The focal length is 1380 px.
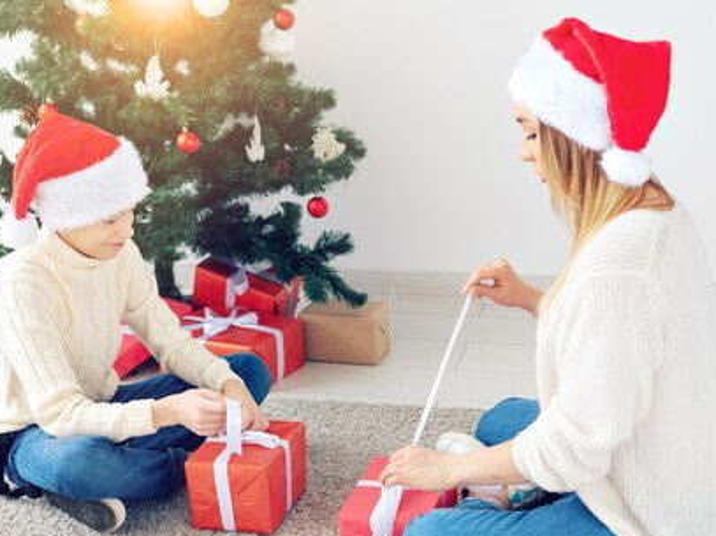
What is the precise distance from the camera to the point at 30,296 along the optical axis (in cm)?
217

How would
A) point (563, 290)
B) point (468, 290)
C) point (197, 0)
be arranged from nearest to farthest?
point (563, 290), point (468, 290), point (197, 0)

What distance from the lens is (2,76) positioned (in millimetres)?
2795

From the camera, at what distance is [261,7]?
2.77m

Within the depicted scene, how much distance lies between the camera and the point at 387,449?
251 centimetres

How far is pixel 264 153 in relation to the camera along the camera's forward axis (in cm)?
283

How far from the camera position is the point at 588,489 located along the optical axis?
75.3 inches

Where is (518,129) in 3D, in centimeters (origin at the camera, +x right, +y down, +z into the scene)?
(37, -32, 322)

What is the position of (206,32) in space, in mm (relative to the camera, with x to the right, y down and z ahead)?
(-303, -472, 2758)

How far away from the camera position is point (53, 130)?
2.15 metres

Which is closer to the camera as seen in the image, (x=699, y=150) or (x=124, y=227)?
(x=124, y=227)

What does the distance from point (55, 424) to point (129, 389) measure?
31cm

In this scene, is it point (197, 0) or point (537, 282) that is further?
point (537, 282)

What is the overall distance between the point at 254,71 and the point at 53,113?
64 cm

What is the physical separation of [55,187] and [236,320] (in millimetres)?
821

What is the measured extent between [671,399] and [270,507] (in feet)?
2.21

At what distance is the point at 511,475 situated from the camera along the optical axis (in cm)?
190

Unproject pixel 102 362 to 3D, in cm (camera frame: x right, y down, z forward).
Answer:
(-43, 16, 232)

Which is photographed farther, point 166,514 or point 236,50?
point 236,50

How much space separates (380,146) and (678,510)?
1582mm

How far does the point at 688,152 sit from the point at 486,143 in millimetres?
459

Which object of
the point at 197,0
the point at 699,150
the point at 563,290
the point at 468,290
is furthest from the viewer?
the point at 699,150

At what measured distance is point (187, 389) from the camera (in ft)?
8.08
